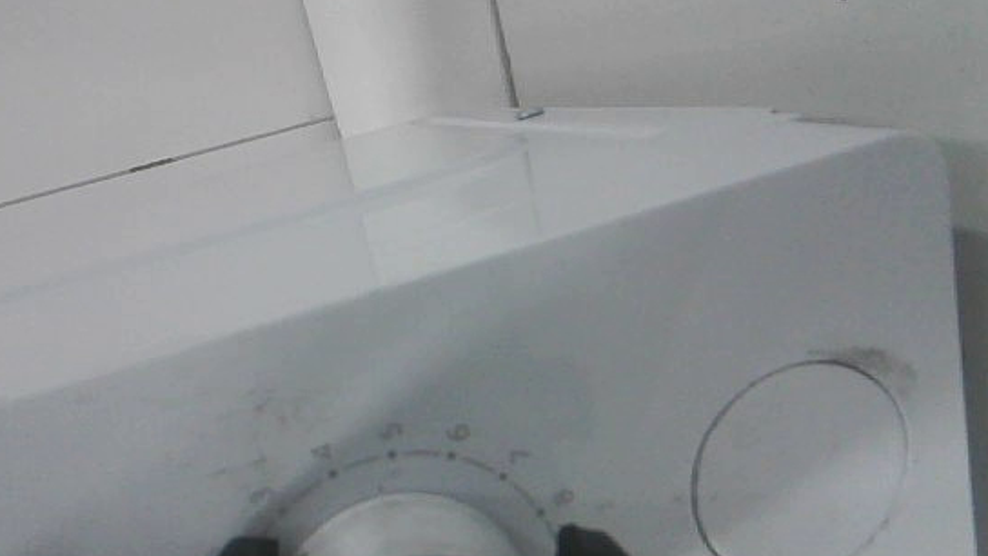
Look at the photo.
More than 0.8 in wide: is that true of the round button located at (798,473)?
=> Yep.
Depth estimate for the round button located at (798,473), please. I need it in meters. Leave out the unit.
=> 0.137
